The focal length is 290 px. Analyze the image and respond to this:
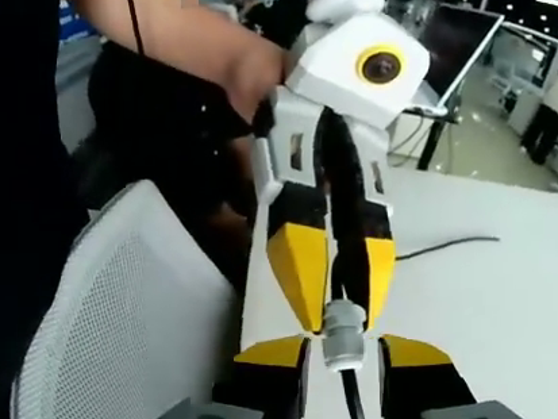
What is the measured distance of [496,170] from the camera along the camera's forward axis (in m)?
2.061

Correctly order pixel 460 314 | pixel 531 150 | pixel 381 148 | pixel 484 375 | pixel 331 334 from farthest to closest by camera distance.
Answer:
pixel 531 150, pixel 460 314, pixel 484 375, pixel 381 148, pixel 331 334

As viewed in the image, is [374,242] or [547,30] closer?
[374,242]

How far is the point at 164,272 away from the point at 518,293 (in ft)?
1.711

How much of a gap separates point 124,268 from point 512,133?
172.14 inches

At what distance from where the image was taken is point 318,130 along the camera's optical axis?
0.158 metres

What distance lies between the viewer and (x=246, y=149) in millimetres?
867

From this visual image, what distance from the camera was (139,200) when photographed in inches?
10.16

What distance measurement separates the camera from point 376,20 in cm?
11.3

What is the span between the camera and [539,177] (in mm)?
2069

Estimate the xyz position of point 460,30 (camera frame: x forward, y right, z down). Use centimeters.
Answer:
(43.5, 37.1, -39.2)

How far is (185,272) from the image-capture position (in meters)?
0.324

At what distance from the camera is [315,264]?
0.408 ft

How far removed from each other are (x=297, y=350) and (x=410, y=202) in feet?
1.564

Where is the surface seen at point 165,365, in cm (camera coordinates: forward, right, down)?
(25.6, -12.8, 16.3)

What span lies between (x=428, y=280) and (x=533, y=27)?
5580mm

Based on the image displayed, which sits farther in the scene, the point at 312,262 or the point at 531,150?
the point at 531,150

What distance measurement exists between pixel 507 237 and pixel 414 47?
0.513 metres

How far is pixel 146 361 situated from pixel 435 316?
0.353 metres

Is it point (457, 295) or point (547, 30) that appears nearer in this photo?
point (457, 295)

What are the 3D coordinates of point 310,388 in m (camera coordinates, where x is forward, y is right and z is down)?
(0.263, 0.025, 0.192)

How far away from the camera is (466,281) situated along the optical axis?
1.187 ft

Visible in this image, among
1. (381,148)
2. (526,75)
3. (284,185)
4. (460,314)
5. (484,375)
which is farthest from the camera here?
(526,75)
